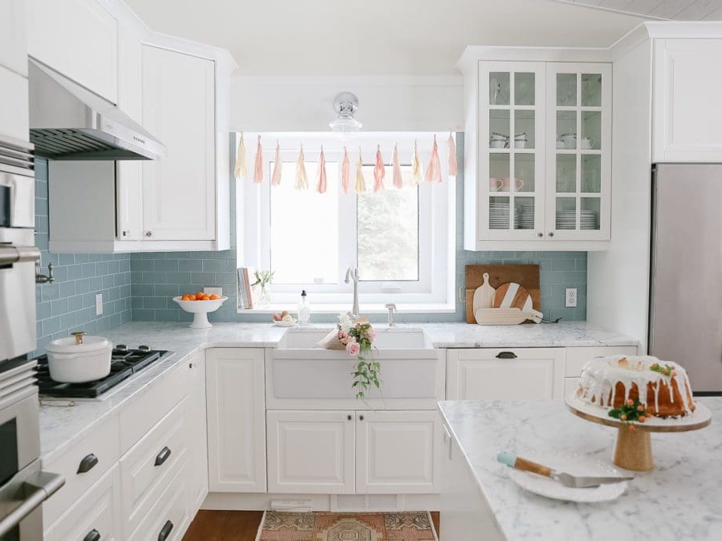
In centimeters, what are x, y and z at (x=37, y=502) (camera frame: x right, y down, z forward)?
(-67, 48, 115)

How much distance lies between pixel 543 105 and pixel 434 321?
1365 millimetres

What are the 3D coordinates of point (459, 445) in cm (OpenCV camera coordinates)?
(25, 45, 145)

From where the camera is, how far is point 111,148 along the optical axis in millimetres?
2187

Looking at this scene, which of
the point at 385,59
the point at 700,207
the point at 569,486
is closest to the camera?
the point at 569,486

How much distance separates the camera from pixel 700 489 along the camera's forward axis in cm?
118

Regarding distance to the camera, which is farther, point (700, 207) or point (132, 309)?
point (132, 309)

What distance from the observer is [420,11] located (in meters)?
3.01

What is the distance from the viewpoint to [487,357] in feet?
9.24

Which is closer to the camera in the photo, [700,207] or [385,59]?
[700,207]

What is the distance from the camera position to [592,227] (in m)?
3.09

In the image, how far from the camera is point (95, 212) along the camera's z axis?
240 cm

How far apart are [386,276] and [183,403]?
1.66 meters

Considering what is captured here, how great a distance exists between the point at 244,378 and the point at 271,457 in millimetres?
423

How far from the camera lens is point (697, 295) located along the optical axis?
104 inches

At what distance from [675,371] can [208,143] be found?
240 cm

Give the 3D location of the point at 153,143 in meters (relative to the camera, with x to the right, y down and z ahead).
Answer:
(-0.83, -0.50, 2.22)

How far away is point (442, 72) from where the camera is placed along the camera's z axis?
3.31m

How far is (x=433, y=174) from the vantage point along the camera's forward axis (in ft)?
11.1

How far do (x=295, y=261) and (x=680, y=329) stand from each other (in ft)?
7.27

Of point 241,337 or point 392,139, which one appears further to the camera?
point 392,139

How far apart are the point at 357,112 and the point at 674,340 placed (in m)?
2.07

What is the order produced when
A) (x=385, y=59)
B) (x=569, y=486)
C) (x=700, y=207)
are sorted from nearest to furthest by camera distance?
(x=569, y=486)
(x=700, y=207)
(x=385, y=59)
